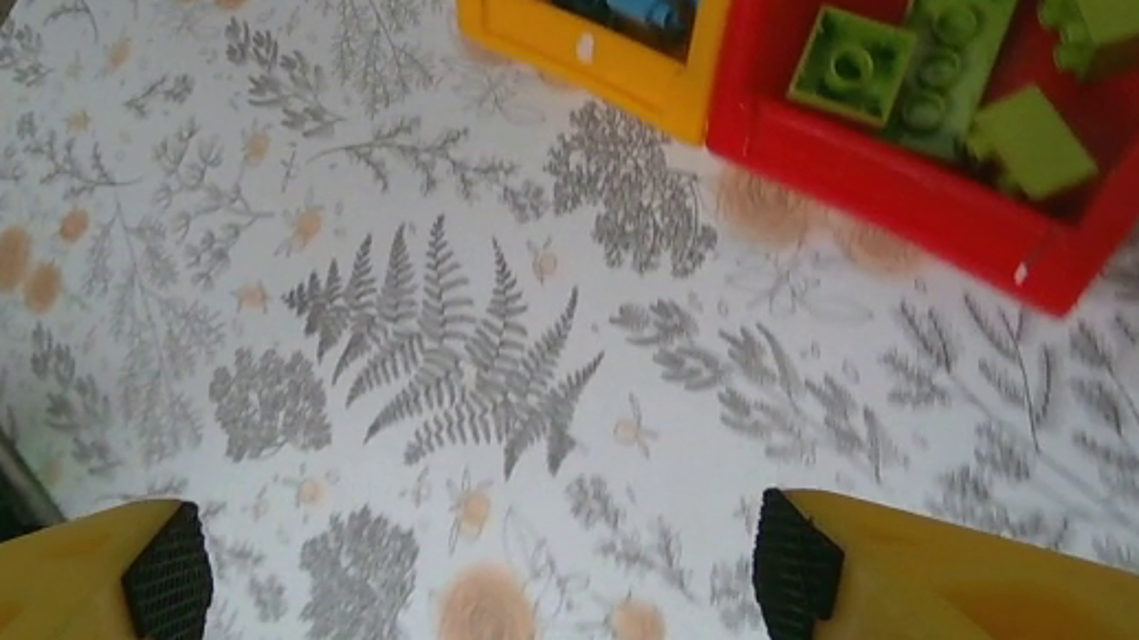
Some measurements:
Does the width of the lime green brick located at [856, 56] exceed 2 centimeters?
yes
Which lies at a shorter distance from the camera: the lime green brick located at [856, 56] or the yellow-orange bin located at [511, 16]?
lime green brick
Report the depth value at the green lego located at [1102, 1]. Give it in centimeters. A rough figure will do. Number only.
25
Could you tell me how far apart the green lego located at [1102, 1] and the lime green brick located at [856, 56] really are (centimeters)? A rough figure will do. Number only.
7
